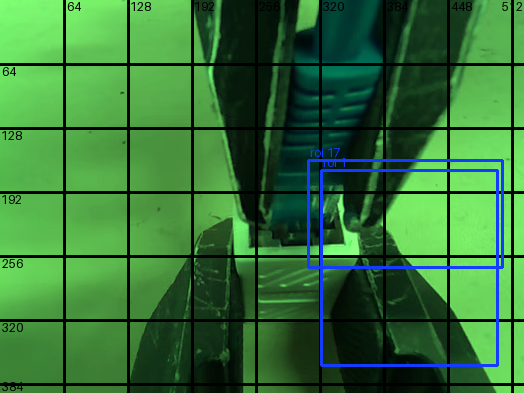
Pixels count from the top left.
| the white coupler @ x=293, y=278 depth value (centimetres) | 7.6 |
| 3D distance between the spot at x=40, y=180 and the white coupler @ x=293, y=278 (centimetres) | 8.6 |
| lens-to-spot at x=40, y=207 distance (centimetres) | 11.3 |
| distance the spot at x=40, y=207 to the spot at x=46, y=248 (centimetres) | 1.5 |
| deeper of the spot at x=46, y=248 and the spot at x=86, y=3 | spot at x=86, y=3 |
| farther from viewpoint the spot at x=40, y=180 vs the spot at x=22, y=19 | spot at x=22, y=19 |
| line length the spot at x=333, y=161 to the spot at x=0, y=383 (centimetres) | 8.7 |
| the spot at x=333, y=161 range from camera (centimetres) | 6.2 |
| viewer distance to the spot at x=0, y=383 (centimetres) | 8.6 |
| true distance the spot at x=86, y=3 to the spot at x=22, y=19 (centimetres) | 2.8 |
